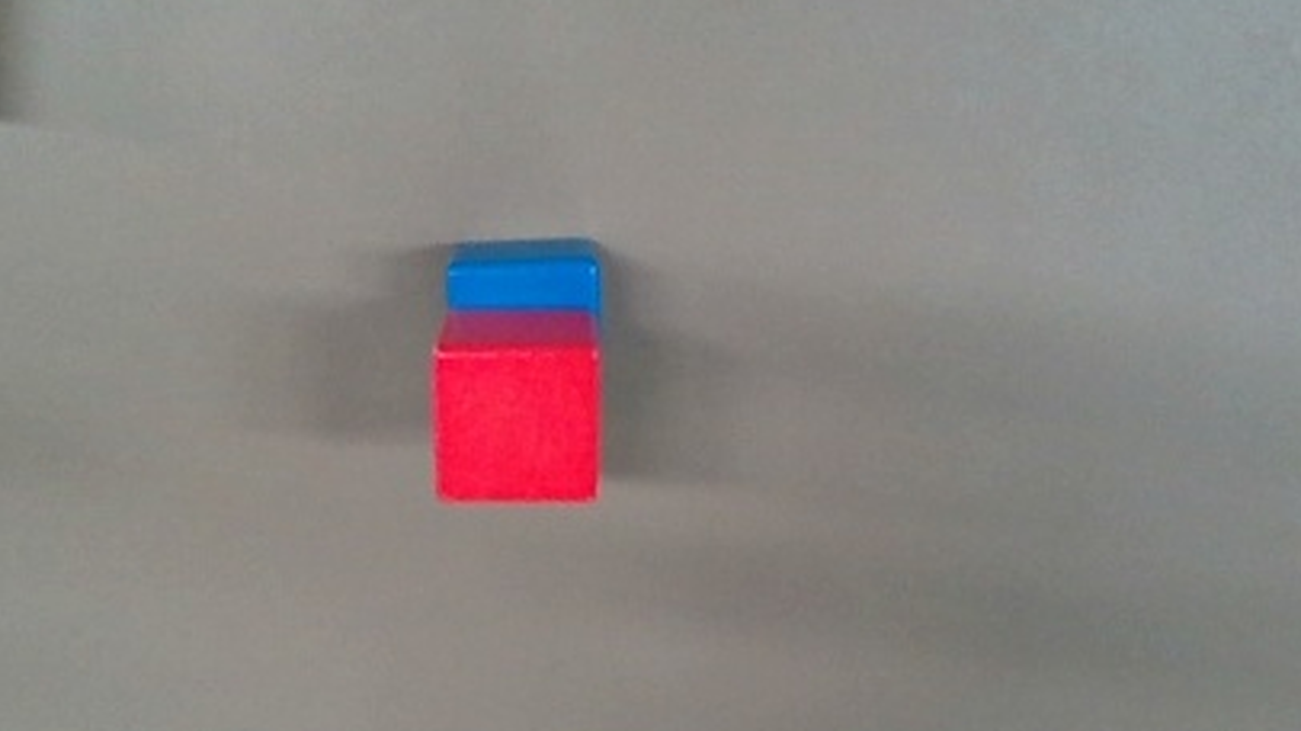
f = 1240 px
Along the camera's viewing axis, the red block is 36.0 cm out.
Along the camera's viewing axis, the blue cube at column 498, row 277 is 40.2 cm out.
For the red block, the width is 4.9 cm.
